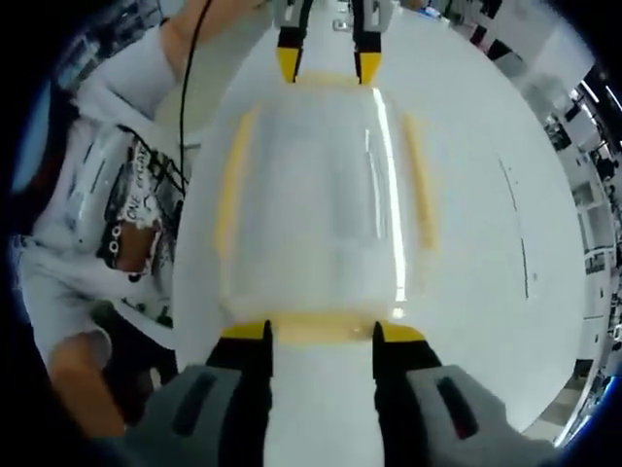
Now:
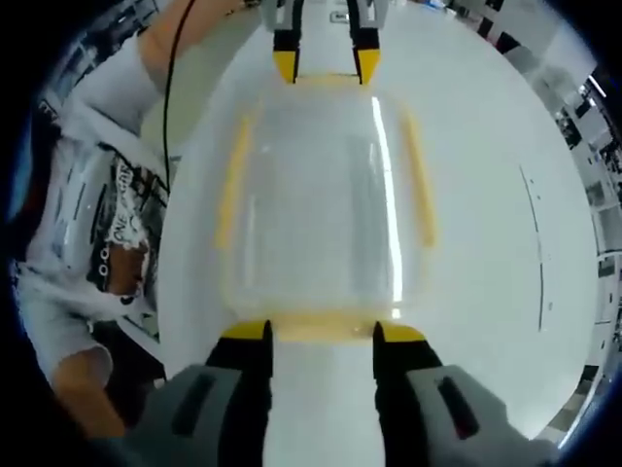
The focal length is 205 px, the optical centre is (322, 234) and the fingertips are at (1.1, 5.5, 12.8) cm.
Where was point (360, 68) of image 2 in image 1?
[360, 70]
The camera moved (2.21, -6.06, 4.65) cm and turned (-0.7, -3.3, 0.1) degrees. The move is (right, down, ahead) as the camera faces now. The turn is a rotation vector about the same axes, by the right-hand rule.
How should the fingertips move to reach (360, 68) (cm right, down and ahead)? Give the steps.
Same point in image 1: (360, 70)
Lens distortion: too large to triangulate
Depth ≈ 13.9 cm
Right of the camera ≈ 3.4 cm
Down from the camera ≈ -15.2 cm
Offset = (right, down, depth) - fingertips = (3.4, -15.2, 13.9) - (1.1, 5.5, 12.8) = (2.3, -20.7, 1.1) cm
Would closing now pinch that exact spot? no
